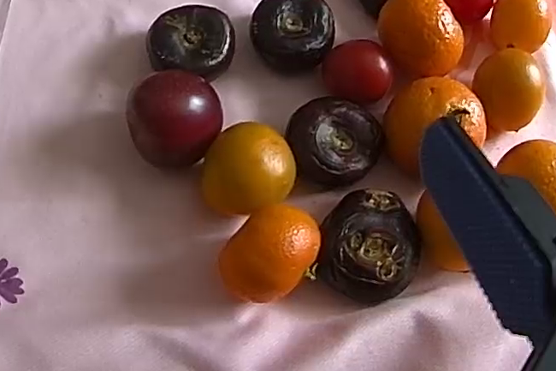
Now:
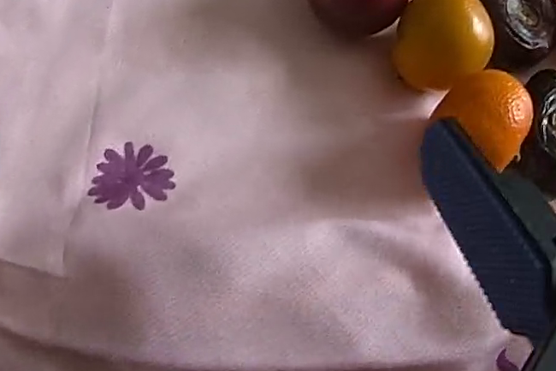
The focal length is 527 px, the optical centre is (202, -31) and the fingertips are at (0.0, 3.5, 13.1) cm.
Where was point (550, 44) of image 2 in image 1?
[367, 165]
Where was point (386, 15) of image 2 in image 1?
[193, 153]
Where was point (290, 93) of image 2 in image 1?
[116, 218]
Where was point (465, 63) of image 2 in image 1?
[257, 198]
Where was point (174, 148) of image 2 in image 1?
[23, 262]
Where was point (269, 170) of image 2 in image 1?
[93, 283]
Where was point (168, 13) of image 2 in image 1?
[21, 148]
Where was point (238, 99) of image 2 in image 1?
[73, 224]
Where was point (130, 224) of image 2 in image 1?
out of view
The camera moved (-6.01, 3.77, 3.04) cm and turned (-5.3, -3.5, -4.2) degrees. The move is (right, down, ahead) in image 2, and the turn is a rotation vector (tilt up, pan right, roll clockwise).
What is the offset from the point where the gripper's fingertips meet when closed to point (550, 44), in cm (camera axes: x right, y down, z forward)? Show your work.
In image 1: (367, 165)
Lens distortion: too large to triangulate
Depth by eye ≈ 16.7 cm
Right of the camera ≈ 13.2 cm
Down from the camera ≈ 2.9 cm
Offset = (right, down, depth) - fingertips = (13.2, 2.9, 16.7) - (0.0, 3.5, 13.1) = (13.2, -0.6, 3.6) cm
Would the fingertips close on that exact spot? no
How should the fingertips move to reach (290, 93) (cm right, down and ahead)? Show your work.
In image 1: (116, 218)
Lens distortion: too large to triangulate
Depth by eye ≈ 17.5 cm
Right of the camera ≈ 3.0 cm
Down from the camera ≈ 4.3 cm
Offset = (right, down, depth) - fingertips = (3.0, 4.3, 17.5) - (0.0, 3.5, 13.1) = (3.0, 0.8, 4.4) cm
Would the fingertips close on that exact spot? no
